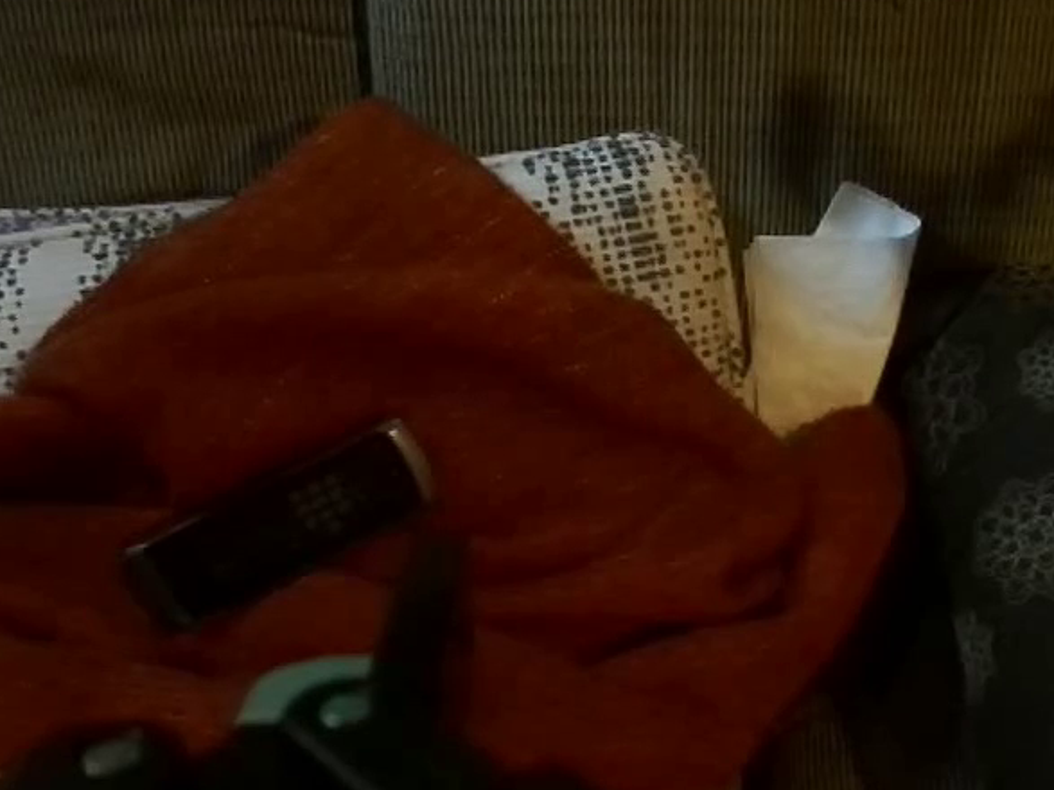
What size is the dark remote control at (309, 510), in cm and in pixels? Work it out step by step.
Actual size ≈ 15.7 cm
Opposite edges: (141, 599), (421, 452)
Apparent size = √((421 - 141)² + (599 - 452)²) = 316 px
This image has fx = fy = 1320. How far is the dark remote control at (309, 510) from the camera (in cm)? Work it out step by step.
Depth = focal length · actual size / apparent size = 1320 · 15.7 / 316 = 65.6 cm
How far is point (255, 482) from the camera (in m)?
0.653
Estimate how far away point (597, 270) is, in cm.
67.4
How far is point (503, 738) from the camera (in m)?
0.607
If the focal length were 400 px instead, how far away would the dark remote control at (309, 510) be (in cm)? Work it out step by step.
Depth = focal length · actual size / apparent size = 400 · 15.7 / 316 = 19.9 cm
